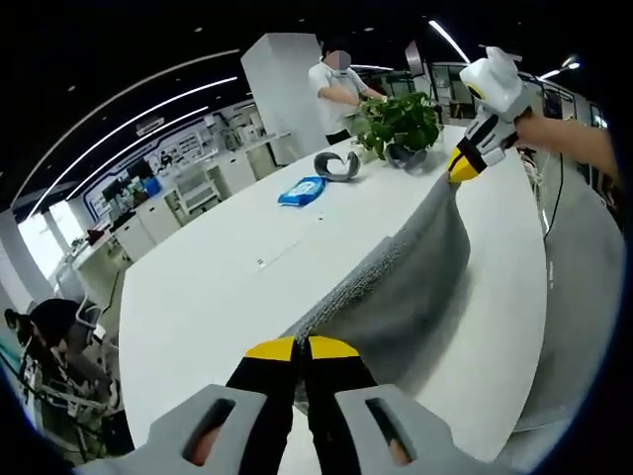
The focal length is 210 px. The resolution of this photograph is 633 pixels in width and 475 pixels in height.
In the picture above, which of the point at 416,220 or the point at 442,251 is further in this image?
the point at 442,251

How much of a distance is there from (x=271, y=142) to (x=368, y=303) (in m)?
4.022

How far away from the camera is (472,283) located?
0.275 m

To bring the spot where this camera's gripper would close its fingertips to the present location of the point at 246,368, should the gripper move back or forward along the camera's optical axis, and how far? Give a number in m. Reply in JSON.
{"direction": "back", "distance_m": 0.049}

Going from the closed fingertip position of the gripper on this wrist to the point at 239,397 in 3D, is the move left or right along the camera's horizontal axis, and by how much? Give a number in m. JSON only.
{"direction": "left", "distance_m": 0.021}

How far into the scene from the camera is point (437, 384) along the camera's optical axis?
0.593ft

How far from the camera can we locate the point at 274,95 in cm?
292.9

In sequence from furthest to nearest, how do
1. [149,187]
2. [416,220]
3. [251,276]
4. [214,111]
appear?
[214,111] > [149,187] > [251,276] > [416,220]

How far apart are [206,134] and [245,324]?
633.4cm

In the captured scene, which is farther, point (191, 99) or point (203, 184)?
point (191, 99)

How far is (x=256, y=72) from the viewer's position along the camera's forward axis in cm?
289.5

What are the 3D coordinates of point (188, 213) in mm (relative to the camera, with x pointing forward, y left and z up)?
(2275, 1480, 336)

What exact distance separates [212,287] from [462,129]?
1.907 m

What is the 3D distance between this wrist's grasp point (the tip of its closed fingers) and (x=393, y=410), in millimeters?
83

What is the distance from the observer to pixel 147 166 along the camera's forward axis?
13.745 ft

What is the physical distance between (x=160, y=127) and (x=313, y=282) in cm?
643.4

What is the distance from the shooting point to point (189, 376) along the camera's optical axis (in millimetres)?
272

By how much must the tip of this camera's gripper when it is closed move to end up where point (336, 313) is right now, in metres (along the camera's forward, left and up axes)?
(0.001, -0.020, 0.005)

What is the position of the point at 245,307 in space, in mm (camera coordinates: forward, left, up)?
(386, 123, -131)

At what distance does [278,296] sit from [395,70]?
22.221ft

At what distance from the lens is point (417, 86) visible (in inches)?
157.69

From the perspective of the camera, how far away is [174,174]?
7.126 feet

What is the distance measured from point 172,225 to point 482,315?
2.773 metres

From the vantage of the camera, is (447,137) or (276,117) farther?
(276,117)

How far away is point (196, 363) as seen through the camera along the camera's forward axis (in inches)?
11.61

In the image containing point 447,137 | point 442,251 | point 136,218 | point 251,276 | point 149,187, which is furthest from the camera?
point 149,187

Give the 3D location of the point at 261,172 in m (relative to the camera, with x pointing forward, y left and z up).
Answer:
(3.752, 0.885, 1.276)
